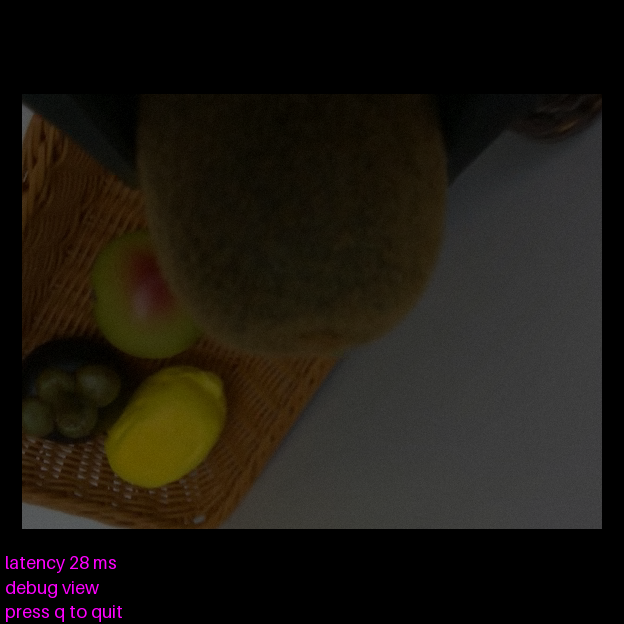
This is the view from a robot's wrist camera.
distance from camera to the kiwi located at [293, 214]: 9.4 centimeters
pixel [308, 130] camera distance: 9.3 centimeters
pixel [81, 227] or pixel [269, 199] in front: pixel [269, 199]
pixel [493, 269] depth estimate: 28.5 centimeters
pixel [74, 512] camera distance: 35.9 centimeters
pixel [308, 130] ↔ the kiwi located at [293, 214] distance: 1.4 centimeters
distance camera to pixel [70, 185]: 29.5 centimeters
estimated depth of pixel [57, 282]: 34.5 centimeters
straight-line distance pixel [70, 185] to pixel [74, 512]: 20.1 centimeters
